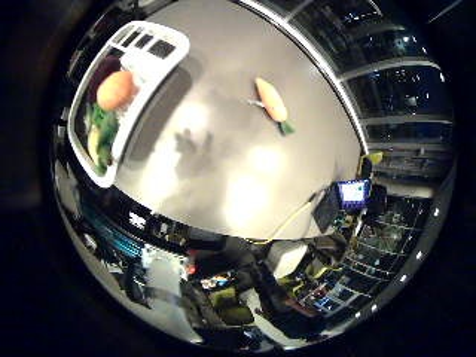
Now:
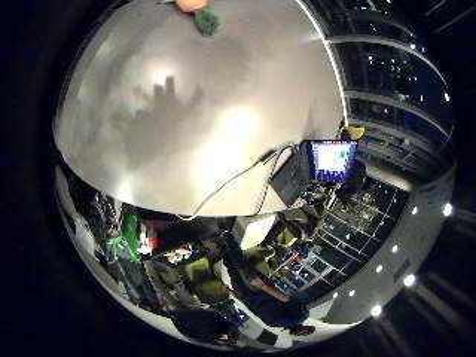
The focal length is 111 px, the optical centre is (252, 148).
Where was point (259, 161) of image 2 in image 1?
[307, 202]
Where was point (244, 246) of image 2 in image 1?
[276, 275]
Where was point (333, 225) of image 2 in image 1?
[363, 254]
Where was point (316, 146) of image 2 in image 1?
[341, 186]
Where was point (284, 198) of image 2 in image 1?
[320, 225]
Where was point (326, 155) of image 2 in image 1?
[348, 191]
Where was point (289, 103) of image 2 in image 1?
[323, 162]
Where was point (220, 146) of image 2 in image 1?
[291, 196]
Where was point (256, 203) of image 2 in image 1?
[303, 229]
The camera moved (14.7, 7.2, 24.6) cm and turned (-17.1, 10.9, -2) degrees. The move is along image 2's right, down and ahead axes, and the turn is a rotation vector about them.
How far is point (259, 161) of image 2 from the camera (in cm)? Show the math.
Same point in image 1: (307, 202)
Lens distortion: too large to triangulate
Depth by eye ≈ 35.0 cm
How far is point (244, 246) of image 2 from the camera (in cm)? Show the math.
Same point in image 1: (276, 275)
Lens distortion: too large to triangulate
Depth by eye ≈ 117.1 cm
